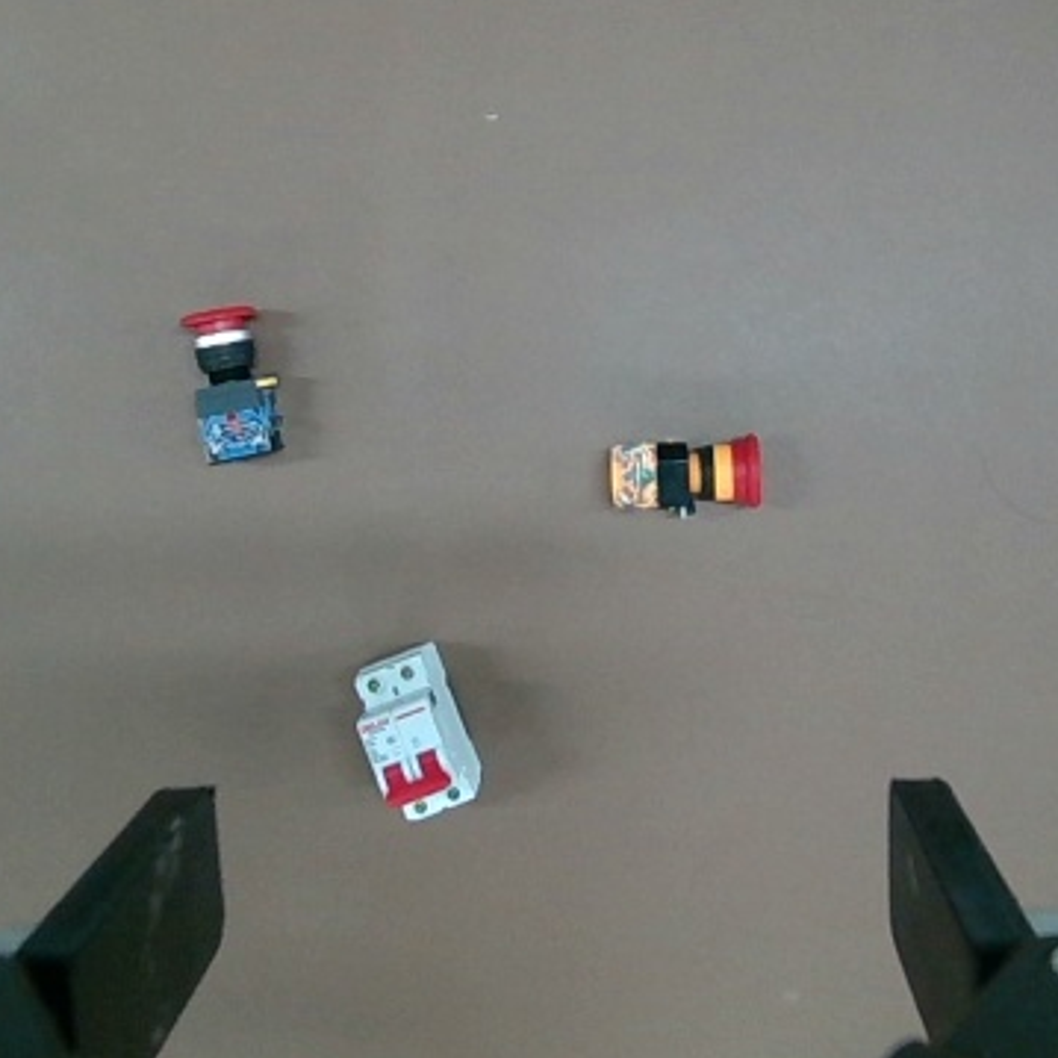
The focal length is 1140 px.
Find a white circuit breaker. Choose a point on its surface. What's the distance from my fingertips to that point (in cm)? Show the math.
Where the fingertips would meet: at (552, 803), depth: about 16.4 cm
White circuit breaker: at (422, 752), depth: about 53.9 cm
Ahead = object depth - fingertip depth = 53.9 - 16.4 = 37.5 cm
Right of the fingertips: about -8.6 cm
Down from the fingertips: about 11.3 cm
Distance = sqrt(ahead^2 + right^2 + down^2) = sqrt(37.5^2 + (-8.6)^2 + 11.3^2) = 40.1 cm
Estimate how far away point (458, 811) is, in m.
0.603
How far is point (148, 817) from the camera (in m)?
0.139
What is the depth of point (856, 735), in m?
0.607
